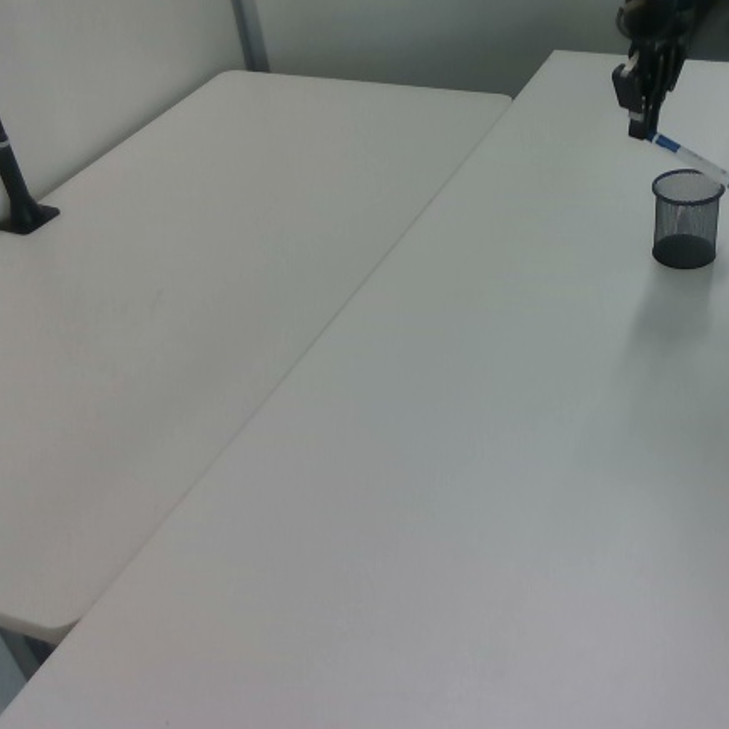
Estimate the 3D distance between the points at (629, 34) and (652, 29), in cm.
2.9
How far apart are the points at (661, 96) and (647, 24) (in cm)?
10.9
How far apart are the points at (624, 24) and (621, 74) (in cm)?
5.5
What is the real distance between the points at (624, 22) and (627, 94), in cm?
7.6
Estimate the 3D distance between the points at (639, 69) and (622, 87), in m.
0.027
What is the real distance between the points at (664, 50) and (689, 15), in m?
0.053
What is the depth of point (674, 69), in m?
1.173
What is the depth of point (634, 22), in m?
1.087
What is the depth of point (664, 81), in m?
1.151
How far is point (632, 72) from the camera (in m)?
1.103
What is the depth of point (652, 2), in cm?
106.3
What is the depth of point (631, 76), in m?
1.098
